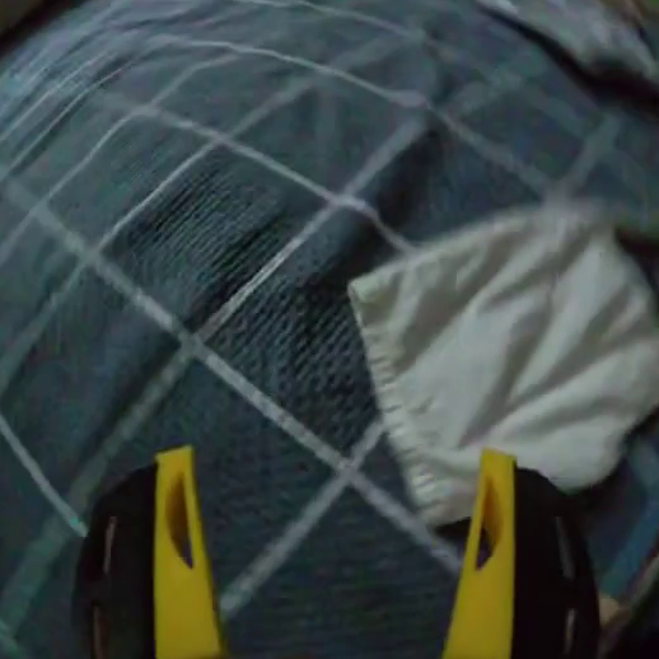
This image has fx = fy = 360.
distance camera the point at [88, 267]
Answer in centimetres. 35.1
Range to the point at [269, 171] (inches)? 15.5
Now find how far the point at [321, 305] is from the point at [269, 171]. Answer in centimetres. 18.0
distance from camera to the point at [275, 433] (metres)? 0.284
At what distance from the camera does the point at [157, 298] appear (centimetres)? 33.3
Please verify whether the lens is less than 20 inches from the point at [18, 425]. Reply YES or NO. YES
